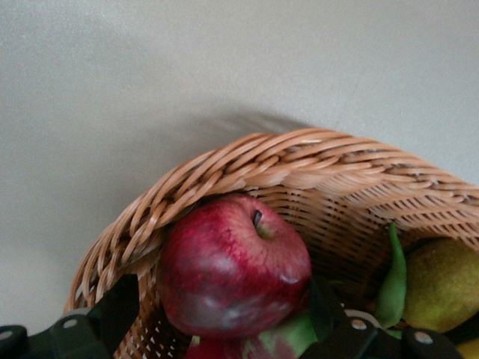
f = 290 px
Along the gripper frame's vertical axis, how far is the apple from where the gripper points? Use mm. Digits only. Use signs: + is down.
-27
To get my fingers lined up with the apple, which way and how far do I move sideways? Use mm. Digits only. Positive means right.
+7
